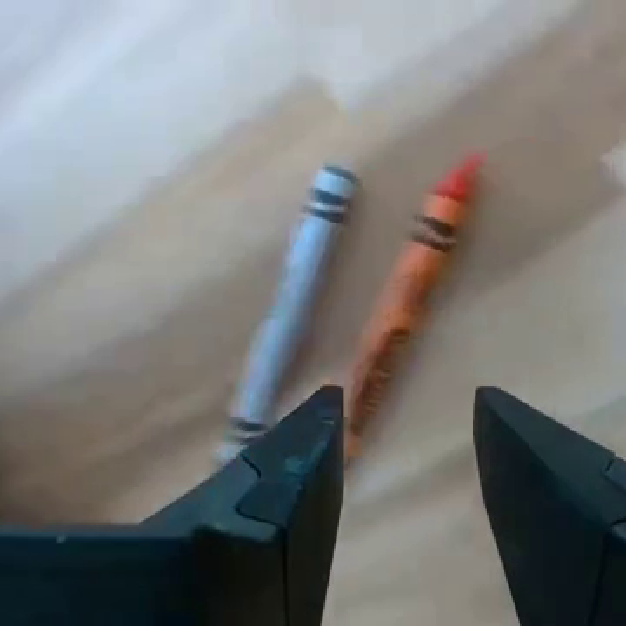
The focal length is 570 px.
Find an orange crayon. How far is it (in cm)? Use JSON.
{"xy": [404, 298], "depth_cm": 13.6}
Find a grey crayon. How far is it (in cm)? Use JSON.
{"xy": [289, 298], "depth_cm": 14.3}
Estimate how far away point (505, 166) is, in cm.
12.9
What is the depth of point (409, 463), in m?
0.14
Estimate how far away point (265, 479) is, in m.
0.07
